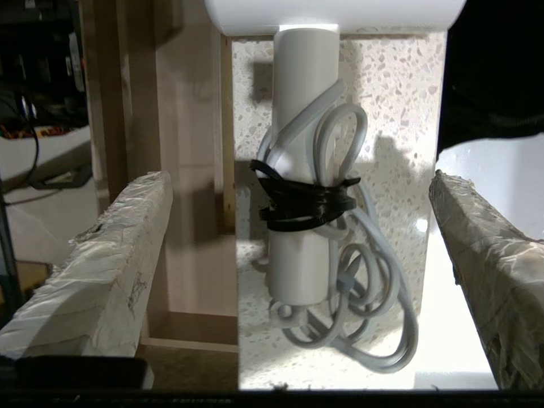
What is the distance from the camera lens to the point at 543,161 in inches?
13.87

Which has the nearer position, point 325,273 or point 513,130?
point 325,273

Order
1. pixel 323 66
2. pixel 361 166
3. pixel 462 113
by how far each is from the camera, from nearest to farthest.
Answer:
pixel 323 66, pixel 361 166, pixel 462 113

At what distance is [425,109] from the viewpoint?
0.747 feet

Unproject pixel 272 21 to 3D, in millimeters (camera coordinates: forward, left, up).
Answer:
(192, 0, 96)

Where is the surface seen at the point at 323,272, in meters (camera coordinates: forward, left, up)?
(0.200, -0.028, -0.038)

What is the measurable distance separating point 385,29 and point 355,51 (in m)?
0.03

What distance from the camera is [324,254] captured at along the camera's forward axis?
0.653ft

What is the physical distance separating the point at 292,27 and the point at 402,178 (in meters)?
0.12

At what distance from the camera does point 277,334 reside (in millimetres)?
266

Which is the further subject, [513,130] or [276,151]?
[513,130]

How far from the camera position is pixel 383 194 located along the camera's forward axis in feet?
0.78

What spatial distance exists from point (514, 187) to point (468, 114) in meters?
0.10

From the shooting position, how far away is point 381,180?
0.775 ft

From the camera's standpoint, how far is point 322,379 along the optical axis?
27.1cm

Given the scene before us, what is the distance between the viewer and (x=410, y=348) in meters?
0.21

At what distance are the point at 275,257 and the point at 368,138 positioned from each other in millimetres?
97

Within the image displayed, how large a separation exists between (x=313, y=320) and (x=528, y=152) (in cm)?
28.9

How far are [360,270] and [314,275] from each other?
0.126 feet

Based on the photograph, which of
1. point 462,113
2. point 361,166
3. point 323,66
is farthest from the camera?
point 462,113

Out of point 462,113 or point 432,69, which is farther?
point 462,113

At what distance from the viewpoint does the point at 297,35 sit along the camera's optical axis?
18.3cm

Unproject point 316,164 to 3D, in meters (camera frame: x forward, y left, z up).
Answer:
(0.192, -0.023, 0.021)
